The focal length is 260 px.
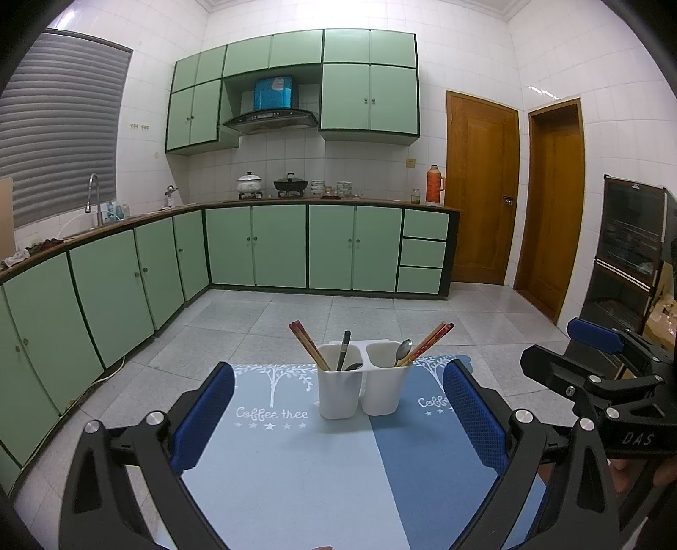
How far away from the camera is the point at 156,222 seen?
1.374 meters

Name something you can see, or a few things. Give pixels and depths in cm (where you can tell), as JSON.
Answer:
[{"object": "tiled floor", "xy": [339, 308], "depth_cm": 196.2}, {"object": "dark cabinet", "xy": [630, 254]}, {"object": "dark-handled utensil", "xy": [344, 349]}, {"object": "white two-compartment utensil holder", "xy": [354, 391], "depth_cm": 39.1}, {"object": "metal spoon", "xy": [403, 351]}, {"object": "blue table mat", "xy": [296, 478], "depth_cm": 29.9}]

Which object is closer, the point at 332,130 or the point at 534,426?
the point at 534,426

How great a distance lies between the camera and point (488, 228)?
236.0 cm

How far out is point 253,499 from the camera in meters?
0.255

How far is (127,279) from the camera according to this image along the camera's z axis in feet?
3.733

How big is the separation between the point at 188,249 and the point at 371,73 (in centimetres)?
204.1

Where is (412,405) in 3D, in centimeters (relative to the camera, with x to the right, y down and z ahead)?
(14.0, 22.4, 44.3)

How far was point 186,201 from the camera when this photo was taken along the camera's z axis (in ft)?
7.845

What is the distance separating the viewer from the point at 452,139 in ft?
6.751

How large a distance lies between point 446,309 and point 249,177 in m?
2.021

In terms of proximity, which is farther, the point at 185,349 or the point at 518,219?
the point at 518,219

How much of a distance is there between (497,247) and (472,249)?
12.69 inches

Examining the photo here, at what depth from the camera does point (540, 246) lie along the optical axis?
2116 mm

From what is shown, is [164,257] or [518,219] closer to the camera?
[164,257]

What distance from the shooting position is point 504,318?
5.968ft

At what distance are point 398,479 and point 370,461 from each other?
55 millimetres

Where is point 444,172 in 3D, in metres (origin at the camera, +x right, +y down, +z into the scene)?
(1.023, -1.123, 2.197)
